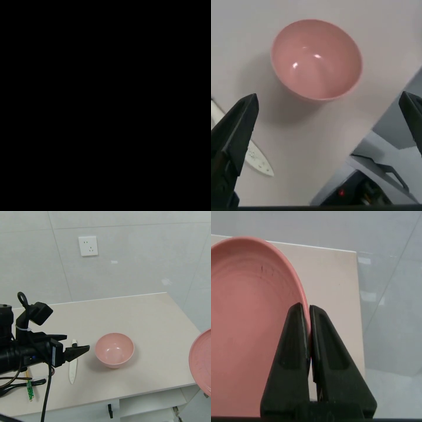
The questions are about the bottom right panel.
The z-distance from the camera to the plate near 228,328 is 16.0 cm.
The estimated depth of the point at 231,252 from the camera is 15.2 cm.
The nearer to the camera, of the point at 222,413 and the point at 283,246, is the point at 222,413.
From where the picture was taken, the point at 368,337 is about 107.8 cm away.
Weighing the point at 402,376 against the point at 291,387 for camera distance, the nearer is the point at 291,387.
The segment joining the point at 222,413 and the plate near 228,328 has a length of 6.9 cm.
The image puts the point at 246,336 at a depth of 15.2 cm.
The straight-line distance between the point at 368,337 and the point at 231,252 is 100.4 cm.
